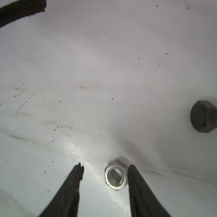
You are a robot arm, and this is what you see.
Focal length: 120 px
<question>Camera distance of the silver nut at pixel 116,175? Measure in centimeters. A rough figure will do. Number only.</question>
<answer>14</answer>
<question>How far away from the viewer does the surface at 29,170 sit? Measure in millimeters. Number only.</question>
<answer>171</answer>
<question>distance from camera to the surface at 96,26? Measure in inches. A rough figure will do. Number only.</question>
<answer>6</answer>
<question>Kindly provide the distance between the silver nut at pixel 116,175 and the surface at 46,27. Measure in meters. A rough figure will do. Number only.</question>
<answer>0.22</answer>
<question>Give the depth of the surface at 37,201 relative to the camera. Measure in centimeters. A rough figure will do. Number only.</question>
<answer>16</answer>
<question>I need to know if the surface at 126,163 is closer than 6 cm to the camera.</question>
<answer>no</answer>
